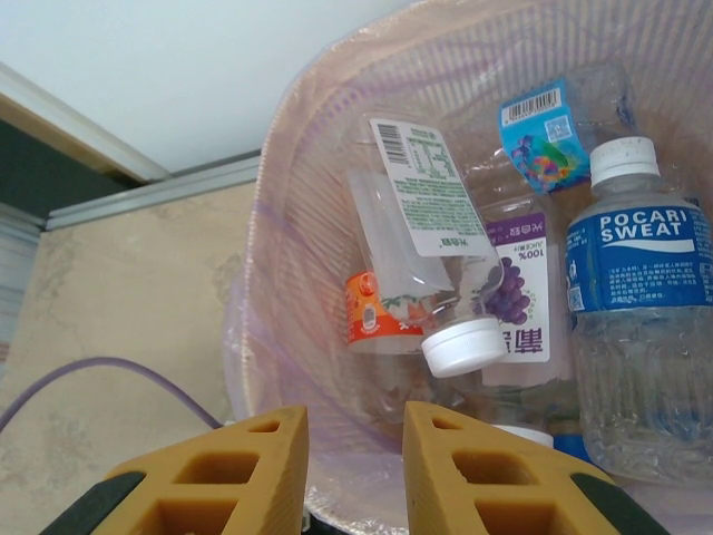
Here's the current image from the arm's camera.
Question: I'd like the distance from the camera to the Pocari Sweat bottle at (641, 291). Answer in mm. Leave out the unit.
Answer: 195

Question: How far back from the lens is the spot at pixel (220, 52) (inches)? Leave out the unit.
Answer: 22.3

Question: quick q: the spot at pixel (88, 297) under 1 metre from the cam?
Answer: yes

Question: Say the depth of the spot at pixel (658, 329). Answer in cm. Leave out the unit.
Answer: 19.2

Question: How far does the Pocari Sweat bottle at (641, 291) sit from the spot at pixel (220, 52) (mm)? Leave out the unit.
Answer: 557

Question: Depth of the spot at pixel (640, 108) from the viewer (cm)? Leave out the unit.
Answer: 25.3

